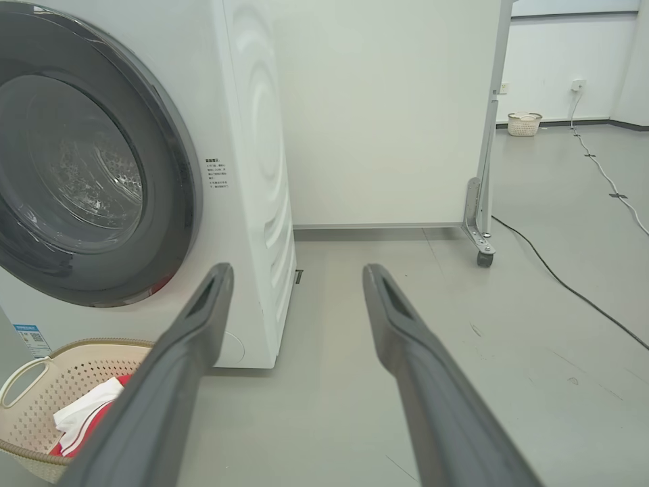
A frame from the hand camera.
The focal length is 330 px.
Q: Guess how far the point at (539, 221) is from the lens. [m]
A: 1.362 m
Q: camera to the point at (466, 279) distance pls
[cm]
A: 103.8 cm
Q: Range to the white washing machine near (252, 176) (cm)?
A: 57.7 cm
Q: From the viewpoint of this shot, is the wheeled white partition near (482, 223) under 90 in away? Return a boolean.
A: True
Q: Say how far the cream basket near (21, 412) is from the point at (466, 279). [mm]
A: 1121 mm
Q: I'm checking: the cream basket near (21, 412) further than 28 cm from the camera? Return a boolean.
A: True
